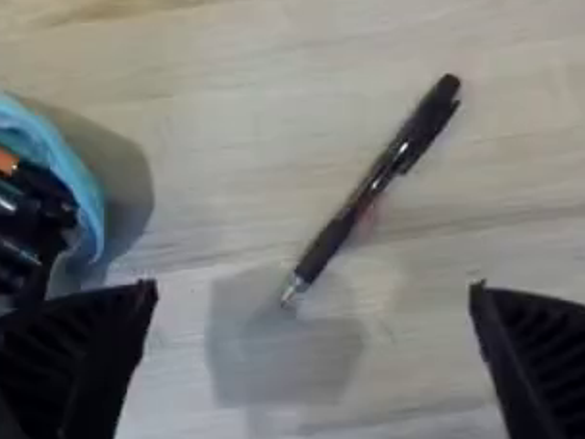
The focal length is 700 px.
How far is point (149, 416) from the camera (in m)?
0.355
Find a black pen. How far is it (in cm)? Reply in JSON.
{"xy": [426, 122], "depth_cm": 35.1}
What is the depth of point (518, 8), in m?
0.363
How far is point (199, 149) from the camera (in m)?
0.365
